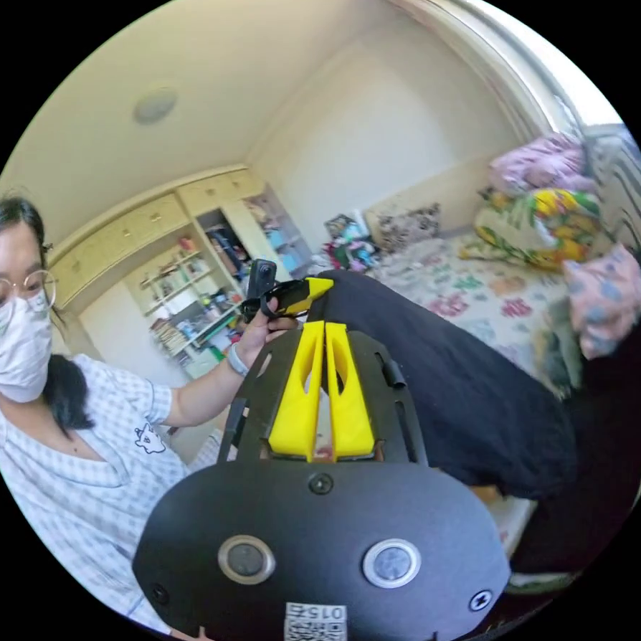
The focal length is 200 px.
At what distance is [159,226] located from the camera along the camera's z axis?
2.002 meters

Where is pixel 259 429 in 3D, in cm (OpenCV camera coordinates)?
(-2.1, 3.7, 6.2)

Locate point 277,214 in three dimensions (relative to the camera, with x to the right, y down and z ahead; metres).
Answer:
(-0.721, -1.747, 3.066)

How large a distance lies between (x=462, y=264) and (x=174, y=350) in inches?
117.33

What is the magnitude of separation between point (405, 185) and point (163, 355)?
367.5cm

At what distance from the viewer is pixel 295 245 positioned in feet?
10.803

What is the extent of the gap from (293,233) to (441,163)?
235.2cm

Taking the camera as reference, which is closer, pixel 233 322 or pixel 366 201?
pixel 366 201

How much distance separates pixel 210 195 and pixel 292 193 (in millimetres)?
1217

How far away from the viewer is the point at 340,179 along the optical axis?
7.202 ft

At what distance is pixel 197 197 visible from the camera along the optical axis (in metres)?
2.246

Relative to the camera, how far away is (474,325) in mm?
657

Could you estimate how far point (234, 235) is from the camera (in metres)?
2.813

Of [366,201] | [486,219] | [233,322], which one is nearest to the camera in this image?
[486,219]

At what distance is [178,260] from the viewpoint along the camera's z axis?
2536 mm

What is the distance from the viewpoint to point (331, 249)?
2480mm

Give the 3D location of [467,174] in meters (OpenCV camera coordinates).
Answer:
(1.377, -1.405, 1.321)

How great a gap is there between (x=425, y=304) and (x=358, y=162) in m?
2.002

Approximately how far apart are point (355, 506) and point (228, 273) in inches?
115.62

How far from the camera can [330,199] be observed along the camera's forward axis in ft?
8.019

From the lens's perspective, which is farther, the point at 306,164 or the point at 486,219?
the point at 306,164

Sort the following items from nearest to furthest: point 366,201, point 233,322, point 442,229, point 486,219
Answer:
point 486,219
point 442,229
point 366,201
point 233,322

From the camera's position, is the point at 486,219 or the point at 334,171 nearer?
the point at 486,219
